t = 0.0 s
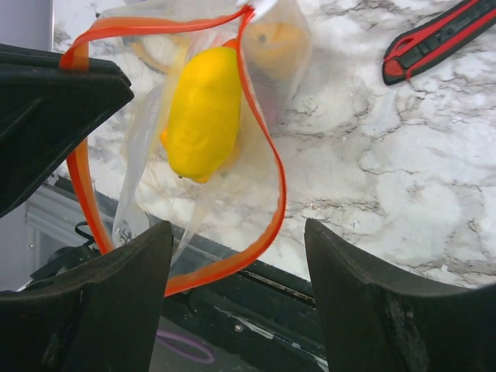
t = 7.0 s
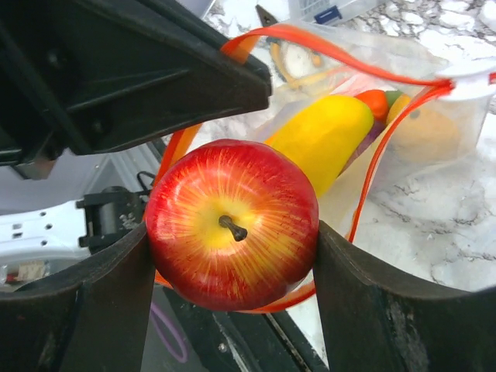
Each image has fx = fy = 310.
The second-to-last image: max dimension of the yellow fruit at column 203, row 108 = 11.7 cm.
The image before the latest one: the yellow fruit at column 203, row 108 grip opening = 6.0 cm.
